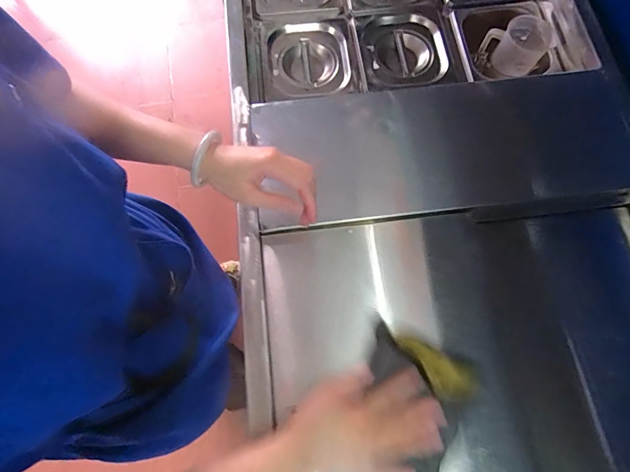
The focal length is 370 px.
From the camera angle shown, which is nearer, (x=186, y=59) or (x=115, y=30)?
(x=186, y=59)

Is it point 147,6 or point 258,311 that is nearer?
point 258,311

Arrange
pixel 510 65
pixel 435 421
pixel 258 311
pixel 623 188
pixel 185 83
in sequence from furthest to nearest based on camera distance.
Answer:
pixel 185 83 > pixel 510 65 > pixel 623 188 > pixel 258 311 > pixel 435 421

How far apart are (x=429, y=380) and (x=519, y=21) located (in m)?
0.599

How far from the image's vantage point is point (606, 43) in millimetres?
591

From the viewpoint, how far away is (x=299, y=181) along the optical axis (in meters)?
0.373

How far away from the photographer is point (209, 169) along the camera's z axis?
0.377 meters

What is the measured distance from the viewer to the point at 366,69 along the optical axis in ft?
2.073

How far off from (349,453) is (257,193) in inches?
11.35

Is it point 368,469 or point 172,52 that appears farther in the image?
point 172,52

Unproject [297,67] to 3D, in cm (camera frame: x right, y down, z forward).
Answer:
(-3.0, -28.8, 63.5)

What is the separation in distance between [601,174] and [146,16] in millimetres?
1937

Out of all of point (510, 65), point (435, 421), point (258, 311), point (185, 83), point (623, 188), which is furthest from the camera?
point (185, 83)

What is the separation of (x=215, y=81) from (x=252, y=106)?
1.105 meters

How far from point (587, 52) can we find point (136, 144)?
69.8 centimetres

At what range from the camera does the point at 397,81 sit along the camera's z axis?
2.066 feet

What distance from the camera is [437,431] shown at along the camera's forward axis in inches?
15.91

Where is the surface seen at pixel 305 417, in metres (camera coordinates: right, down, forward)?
(-0.010, 0.195, 0.401)

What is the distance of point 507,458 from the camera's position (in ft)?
1.407

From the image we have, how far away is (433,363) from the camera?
0.425 metres

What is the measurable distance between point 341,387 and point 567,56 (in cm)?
64.4

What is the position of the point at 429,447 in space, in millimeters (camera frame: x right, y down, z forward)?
(122, 227, 400)

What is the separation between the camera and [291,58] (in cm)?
63.5
